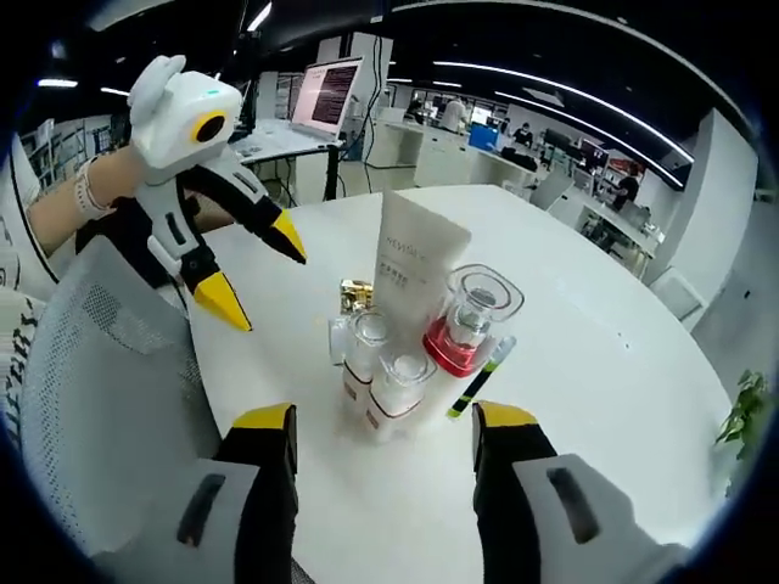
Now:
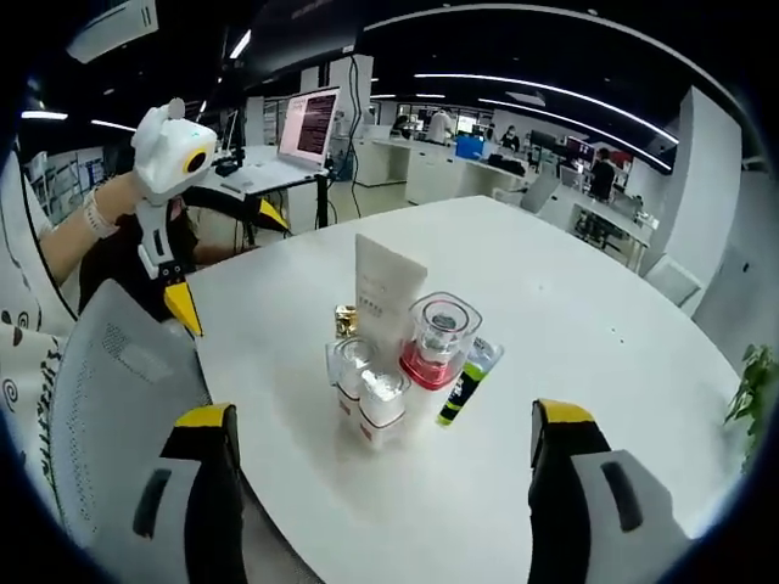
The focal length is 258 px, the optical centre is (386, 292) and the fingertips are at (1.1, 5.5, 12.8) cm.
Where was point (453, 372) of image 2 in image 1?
[481, 359]
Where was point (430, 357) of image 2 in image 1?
[460, 337]
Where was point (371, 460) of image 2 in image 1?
[373, 453]
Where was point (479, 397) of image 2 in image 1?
[488, 390]
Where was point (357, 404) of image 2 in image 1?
[367, 388]
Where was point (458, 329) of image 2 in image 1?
[498, 306]
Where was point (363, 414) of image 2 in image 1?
[374, 400]
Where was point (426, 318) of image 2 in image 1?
[465, 289]
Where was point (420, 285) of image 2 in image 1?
[459, 252]
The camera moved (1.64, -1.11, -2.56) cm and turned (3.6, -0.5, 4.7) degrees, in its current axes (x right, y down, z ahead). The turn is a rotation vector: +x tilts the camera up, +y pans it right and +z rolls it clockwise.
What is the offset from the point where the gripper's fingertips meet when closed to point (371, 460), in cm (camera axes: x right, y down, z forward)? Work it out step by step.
In image 1: (373, 453)
Lens distortion: too large to triangulate
Depth ~ 21.4 cm
Right of the camera ~ -1.4 cm
Down from the camera ~ 16.5 cm
From the fingertips = (right, down, depth) - fingertips = (-1.4, 16.5, 21.4) - (1.1, 5.5, 12.8) = (-2.5, 11.0, 8.6) cm
Would the fingertips close on that exact spot? no
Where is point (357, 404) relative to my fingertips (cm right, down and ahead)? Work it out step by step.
In image 1: (367, 388)
Lens distortion: small
Without the rotation = (367, 388) rotated by (-3.6, 0.5, -4.7) degrees = (378, 408)
Parallax in x = 378 - 357 = 21 px
Pixels from centre = 378 - 386 = -8 px
Depth = (focal length * move right - pixels from centre * move ahead) / parallax = (258 * 1.64 - (-8) * (-2.56)) / 21 = (423.12 - 20.48) / 21 = 402.64 / 21 = 19.2 cm
Right of the camera ~ -2.3 cm
Down from the camera ~ 8.9 cm
From the fingertips = (right, down, depth) - fingertips = (-2.3, 8.9, 19.2) - (1.1, 5.5, 12.8) = (-3.4, 3.4, 6.4) cm
Would the fingertips close on that exact spot? no
